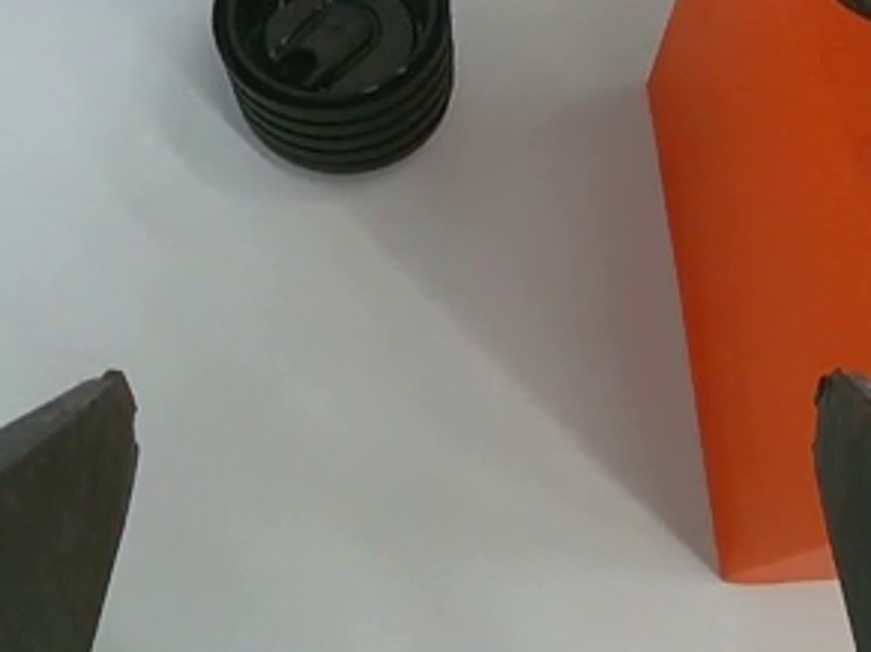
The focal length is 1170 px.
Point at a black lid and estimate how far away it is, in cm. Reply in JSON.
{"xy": [330, 4], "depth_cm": 46.6}
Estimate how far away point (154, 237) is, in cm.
47.8
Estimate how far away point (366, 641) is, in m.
0.428
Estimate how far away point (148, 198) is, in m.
0.484
